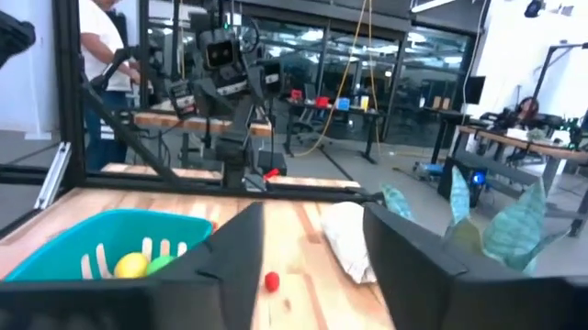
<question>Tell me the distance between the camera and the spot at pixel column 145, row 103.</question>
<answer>2.00 m</answer>
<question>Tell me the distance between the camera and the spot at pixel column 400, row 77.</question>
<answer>4.94 m</answer>
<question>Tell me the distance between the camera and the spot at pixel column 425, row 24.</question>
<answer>4.72 m</answer>
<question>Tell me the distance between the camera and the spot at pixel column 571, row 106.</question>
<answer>3.70 m</answer>
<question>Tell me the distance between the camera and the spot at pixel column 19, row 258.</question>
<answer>0.44 m</answer>
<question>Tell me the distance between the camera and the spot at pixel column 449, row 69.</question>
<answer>4.88 m</answer>
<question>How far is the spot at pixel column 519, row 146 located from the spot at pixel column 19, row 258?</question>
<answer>3.61 m</answer>
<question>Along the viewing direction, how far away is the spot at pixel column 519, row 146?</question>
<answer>2.90 m</answer>
